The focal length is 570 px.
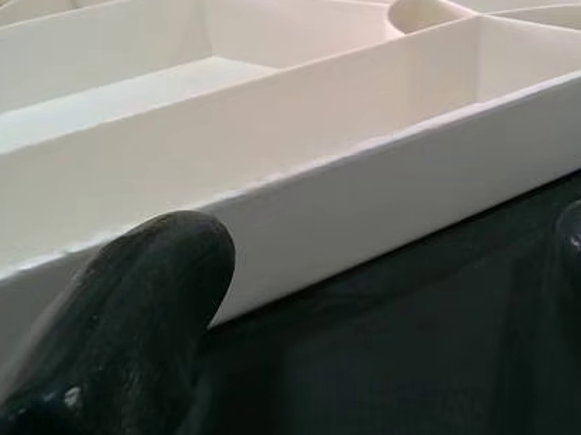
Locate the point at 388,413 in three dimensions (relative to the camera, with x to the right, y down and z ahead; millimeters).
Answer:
(17, 34, 101)

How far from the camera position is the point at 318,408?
0.103 metres

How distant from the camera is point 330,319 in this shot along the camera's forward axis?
0.120 m

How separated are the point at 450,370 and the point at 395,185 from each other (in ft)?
0.118

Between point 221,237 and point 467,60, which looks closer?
point 221,237

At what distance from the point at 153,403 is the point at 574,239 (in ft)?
0.222

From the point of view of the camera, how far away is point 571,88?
0.119 metres

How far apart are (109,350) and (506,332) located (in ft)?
0.249

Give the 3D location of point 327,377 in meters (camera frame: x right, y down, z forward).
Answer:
(0.007, 0.030, 0.108)

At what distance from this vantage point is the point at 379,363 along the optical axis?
0.110m

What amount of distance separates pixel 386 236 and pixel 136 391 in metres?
0.068

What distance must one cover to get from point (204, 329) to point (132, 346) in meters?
0.021

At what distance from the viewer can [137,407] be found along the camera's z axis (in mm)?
70

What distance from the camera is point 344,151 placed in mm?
101

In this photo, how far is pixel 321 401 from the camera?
0.105 metres

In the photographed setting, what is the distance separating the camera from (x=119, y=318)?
6.9cm

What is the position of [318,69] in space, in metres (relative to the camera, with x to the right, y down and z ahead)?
(0.007, -0.037, 0.141)

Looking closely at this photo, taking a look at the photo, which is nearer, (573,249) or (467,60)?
(573,249)

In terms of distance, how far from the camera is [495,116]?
112 millimetres
